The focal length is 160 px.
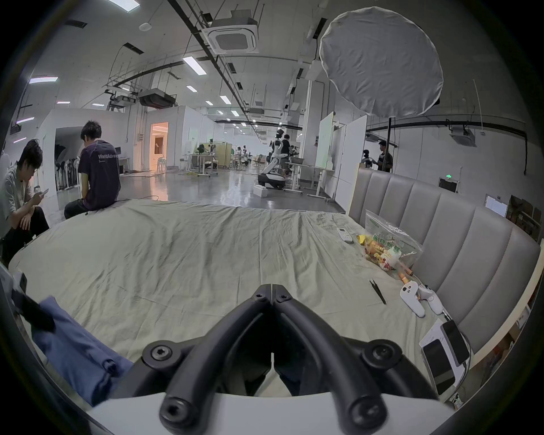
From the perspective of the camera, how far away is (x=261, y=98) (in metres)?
6.140

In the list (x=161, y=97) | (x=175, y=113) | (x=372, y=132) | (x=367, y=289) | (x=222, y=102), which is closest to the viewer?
(x=367, y=289)

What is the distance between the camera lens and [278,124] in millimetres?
6329

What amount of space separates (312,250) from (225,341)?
1.925ft

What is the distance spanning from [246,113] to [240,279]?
306.80 inches

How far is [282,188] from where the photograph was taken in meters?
4.060

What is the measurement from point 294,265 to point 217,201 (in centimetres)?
251.8

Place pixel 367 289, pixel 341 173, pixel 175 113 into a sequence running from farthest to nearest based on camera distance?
pixel 175 113, pixel 341 173, pixel 367 289

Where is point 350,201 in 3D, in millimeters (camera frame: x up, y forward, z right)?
(111, 1046, 552)

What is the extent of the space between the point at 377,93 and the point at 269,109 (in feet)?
23.309

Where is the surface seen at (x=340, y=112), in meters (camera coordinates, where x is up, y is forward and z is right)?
(4.303, 5.279, 2.792)

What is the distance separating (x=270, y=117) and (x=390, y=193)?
7346mm

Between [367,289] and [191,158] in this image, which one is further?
[191,158]

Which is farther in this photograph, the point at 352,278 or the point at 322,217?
the point at 322,217

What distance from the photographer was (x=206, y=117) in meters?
6.208

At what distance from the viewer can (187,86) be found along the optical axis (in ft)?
15.782

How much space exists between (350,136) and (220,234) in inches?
122.70

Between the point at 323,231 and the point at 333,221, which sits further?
the point at 333,221

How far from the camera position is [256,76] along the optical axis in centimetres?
511.4

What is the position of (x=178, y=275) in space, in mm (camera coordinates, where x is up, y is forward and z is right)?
(-165, 385, -266)

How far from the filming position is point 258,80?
533.3 cm

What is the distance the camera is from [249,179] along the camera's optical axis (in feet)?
16.700

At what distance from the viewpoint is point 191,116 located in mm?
5634
